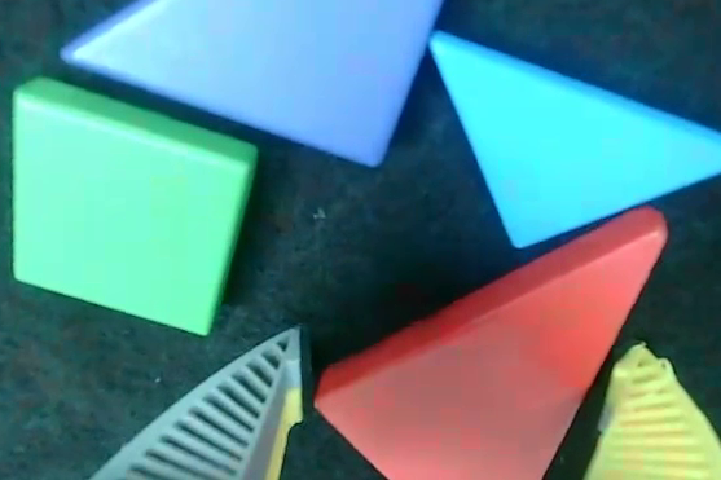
### Depth estimate for the blue triangle at (562, 146), please.
about 82 millimeters

### I'm about to grab the green square. How wide is it?
about 35 millimeters

### what depth is the red triangle at (483, 392) at
about 109 millimeters

### How far are the black table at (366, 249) and the red triangle at (483, 392) from each other?
about 35 millimeters

### Depth of the large lavender triangle at (290, 43) from the viewer?
about 75 millimeters

